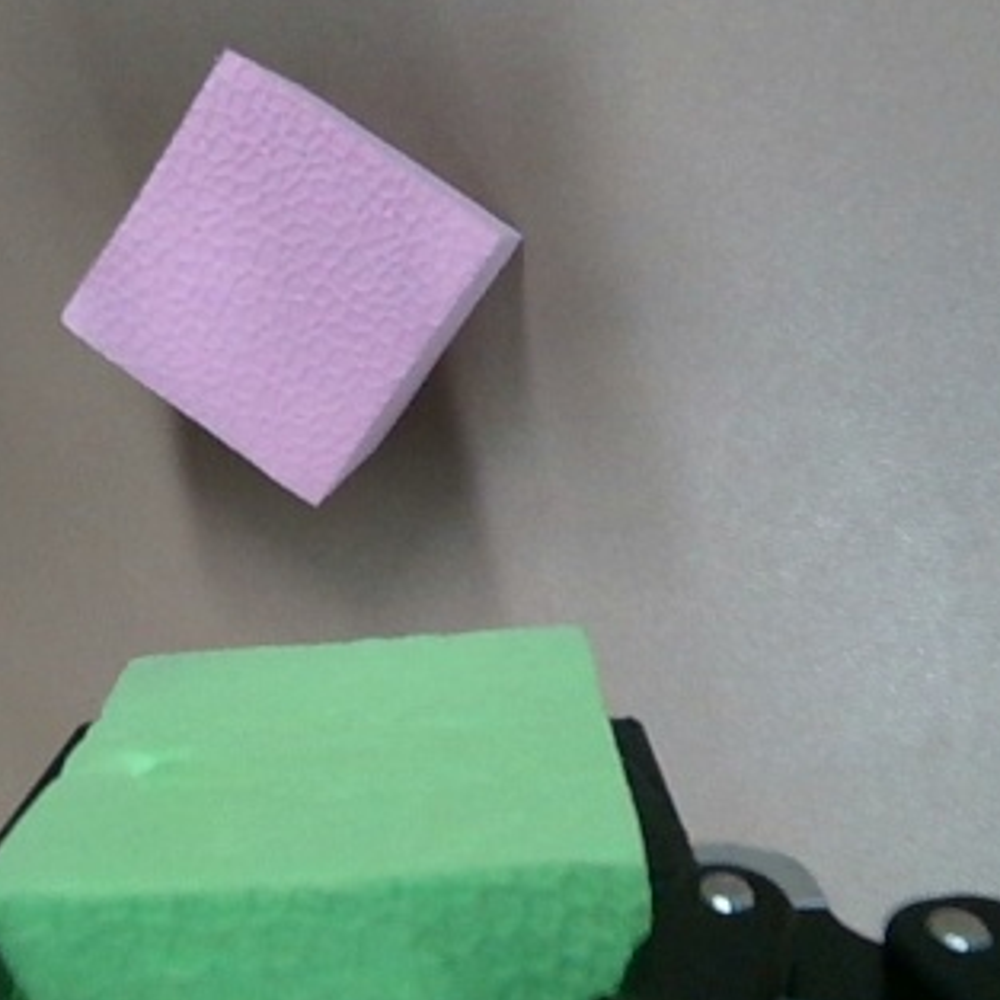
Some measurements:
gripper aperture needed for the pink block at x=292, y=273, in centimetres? Probably around 6.2 centimetres.
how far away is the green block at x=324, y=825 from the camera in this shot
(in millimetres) About 116 millimetres from the camera.
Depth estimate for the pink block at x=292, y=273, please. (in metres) The camera is 0.223 metres from the pink block at x=292, y=273.
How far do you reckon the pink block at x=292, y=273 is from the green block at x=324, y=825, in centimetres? I'd say 12.2 centimetres.
